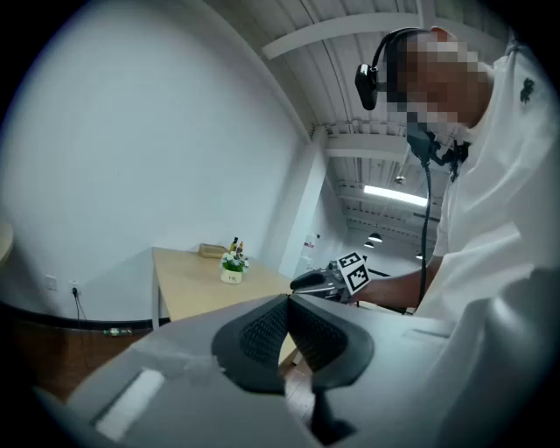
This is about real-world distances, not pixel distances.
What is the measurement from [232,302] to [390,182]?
3.41m

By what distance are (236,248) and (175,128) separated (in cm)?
106.6

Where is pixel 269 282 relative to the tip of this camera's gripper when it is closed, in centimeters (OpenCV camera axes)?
(-10.0, 37.2, 83.2)

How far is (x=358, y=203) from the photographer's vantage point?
12.308 feet

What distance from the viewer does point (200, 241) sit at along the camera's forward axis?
97.8cm

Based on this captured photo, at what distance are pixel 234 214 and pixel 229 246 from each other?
0.31m

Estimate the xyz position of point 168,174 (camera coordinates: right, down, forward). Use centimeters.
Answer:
(-74.5, -33.4, 67.7)

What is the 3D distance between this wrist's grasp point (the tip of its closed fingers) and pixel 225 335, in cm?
6.8

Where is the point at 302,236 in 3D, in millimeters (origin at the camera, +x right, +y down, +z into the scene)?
(274, 156, 1792)

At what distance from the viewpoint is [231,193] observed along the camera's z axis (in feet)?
3.59

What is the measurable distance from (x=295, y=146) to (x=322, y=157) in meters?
0.44

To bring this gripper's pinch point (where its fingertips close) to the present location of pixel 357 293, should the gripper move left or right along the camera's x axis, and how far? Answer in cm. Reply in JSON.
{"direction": "right", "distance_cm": 19.2}

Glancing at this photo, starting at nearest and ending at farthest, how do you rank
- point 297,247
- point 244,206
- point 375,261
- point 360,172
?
point 244,206
point 297,247
point 360,172
point 375,261

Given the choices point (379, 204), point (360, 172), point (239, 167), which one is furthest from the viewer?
point (379, 204)

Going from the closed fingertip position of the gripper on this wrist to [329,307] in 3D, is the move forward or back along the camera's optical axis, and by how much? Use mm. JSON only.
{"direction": "back", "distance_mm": 29}

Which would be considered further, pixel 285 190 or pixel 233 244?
pixel 285 190

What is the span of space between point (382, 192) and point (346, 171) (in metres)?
1.06

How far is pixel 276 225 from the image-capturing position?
1.66 meters

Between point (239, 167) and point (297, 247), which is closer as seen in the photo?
point (239, 167)

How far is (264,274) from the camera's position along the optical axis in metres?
1.08

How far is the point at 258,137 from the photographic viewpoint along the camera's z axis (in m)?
1.13

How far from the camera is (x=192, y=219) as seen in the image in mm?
889

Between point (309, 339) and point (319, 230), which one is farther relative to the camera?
point (319, 230)

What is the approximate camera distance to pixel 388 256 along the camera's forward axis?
367.4 cm

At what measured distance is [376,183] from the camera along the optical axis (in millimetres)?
2618

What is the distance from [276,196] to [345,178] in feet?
7.48

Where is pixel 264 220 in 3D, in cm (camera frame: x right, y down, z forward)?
(-20.0, -6.0, 149.1)
